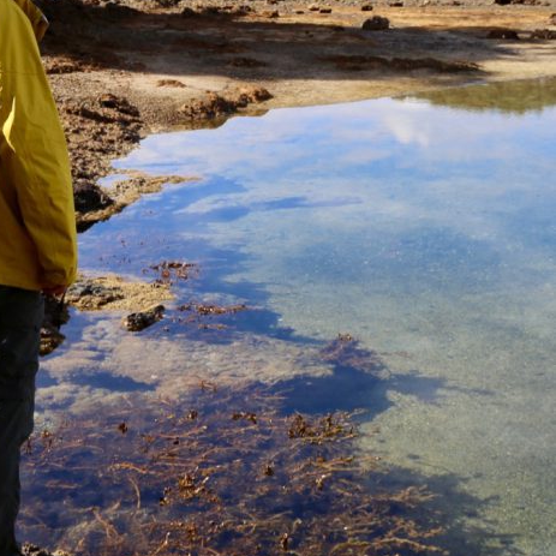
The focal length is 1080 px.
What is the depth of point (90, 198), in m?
8.039
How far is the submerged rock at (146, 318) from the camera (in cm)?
562.1
